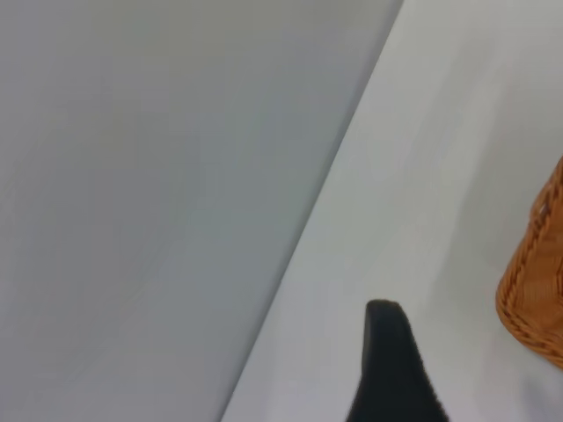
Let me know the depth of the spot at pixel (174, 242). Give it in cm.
Approximately 63.3 cm.
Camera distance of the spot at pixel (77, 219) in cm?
Approximately 55.8 cm.
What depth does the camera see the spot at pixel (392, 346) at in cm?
Approximately 10.3 cm.
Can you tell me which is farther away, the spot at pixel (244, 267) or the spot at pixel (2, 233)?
The spot at pixel (244, 267).
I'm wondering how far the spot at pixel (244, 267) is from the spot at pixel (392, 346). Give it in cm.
Approximately 62.4 cm.
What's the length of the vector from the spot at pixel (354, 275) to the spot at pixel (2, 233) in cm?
Approximately 39.8 cm.
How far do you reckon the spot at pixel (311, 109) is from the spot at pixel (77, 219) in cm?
Approximately 33.2 cm.
